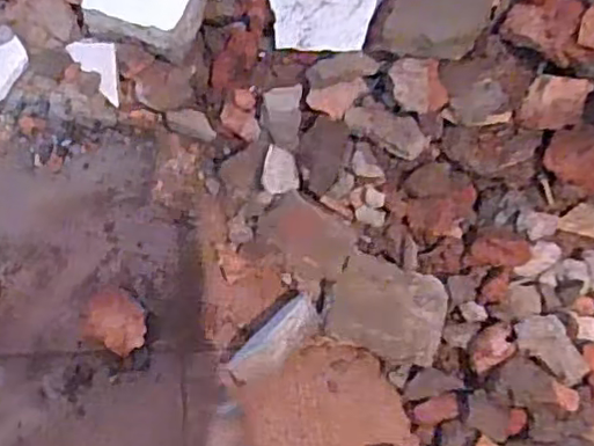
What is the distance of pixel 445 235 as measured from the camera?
60.2cm

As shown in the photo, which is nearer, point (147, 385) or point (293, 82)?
point (147, 385)

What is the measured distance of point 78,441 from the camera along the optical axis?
0.514m

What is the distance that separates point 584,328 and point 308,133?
0.896 ft

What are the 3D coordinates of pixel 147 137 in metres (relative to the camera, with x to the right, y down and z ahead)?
(-0.135, -0.077, 0.613)

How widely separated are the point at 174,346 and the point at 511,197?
309mm

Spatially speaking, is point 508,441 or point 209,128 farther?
point 209,128

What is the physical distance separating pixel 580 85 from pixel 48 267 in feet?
1.473

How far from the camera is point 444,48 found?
1.722 feet

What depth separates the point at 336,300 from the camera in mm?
561

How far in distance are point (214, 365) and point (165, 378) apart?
42 millimetres

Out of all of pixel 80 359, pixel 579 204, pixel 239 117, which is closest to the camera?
pixel 80 359

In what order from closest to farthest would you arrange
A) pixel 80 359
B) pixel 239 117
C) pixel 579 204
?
pixel 80 359 < pixel 239 117 < pixel 579 204

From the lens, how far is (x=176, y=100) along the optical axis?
567 millimetres

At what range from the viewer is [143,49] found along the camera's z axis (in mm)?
573

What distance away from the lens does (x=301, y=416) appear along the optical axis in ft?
1.820

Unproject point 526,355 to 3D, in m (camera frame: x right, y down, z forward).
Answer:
(0.173, 0.102, 0.565)

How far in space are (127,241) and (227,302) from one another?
0.101m

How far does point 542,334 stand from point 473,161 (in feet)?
0.489

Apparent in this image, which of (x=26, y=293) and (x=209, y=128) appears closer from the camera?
(x=26, y=293)

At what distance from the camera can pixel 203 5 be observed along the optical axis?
0.554m

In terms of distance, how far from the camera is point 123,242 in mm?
580

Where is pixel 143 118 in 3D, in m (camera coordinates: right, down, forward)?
(-0.139, -0.094, 0.613)
